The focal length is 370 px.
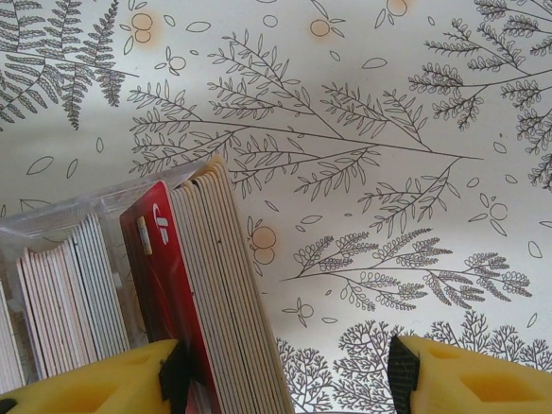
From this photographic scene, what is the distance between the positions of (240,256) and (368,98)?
113 mm

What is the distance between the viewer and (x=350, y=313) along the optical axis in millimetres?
160

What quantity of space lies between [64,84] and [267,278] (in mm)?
122

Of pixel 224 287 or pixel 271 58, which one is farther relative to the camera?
pixel 271 58

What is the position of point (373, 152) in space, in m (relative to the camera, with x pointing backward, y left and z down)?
(-0.164, -0.044, -0.024)

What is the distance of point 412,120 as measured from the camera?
0.166m

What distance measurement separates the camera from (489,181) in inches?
6.51

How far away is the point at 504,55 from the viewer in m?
0.169

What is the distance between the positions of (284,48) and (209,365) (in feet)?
0.450

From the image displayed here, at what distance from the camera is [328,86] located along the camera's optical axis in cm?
16.6

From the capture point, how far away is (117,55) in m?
0.164

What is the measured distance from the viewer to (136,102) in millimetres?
163

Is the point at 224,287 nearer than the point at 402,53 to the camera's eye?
Yes

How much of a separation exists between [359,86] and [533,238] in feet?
0.347

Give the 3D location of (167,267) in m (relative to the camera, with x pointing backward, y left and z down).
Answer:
(-0.090, 0.026, 0.015)

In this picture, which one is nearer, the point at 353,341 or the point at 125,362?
the point at 125,362

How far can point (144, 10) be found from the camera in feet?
0.542

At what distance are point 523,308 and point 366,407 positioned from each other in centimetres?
8.4

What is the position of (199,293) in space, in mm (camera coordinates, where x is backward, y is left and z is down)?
(-82, 17, 19)

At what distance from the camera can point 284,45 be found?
0.166 meters

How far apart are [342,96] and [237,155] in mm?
54
